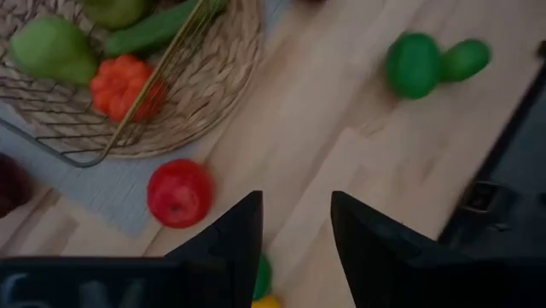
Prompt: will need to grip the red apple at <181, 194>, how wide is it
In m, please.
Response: 0.074 m

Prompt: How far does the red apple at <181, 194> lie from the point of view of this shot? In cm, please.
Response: 30.7 cm

